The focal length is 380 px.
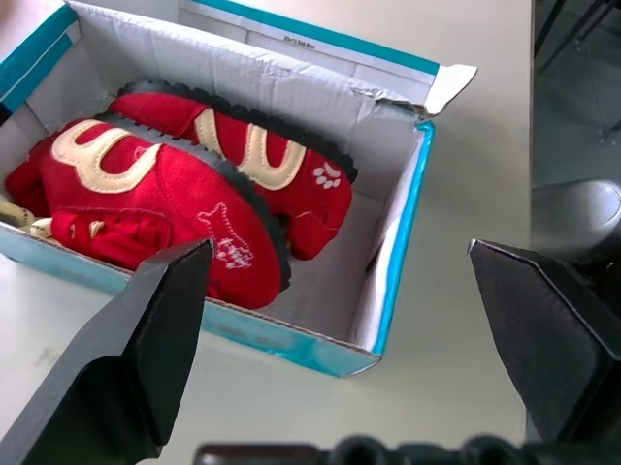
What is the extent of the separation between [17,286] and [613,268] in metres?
0.434

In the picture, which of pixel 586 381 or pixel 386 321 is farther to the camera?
pixel 386 321

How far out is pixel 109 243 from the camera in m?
0.180

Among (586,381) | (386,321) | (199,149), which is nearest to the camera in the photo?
(586,381)

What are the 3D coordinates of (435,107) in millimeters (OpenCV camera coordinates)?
(63, -64, 191)

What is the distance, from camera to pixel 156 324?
0.067m

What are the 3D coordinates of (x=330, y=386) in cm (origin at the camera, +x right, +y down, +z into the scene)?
(1.1, 8.2, 20.5)

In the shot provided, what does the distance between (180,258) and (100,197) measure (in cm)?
13.2

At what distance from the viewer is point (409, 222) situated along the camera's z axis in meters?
0.166

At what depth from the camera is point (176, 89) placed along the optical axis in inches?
8.69

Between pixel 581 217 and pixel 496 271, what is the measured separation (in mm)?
327

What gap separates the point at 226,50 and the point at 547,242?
335mm

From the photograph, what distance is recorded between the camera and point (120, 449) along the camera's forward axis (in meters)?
0.063

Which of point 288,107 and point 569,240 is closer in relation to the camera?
point 288,107

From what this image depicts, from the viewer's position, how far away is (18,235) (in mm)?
167

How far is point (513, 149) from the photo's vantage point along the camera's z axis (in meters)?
0.296

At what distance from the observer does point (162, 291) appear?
0.232ft

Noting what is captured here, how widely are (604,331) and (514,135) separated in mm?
284

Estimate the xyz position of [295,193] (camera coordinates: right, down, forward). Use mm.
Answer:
(-8, -23, 213)

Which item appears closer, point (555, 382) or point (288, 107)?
point (555, 382)

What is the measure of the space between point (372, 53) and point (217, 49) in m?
0.110

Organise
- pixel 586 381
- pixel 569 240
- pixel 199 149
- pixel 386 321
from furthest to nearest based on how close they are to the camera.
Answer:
pixel 569 240 > pixel 199 149 > pixel 386 321 > pixel 586 381

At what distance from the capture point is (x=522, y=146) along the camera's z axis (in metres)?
0.298
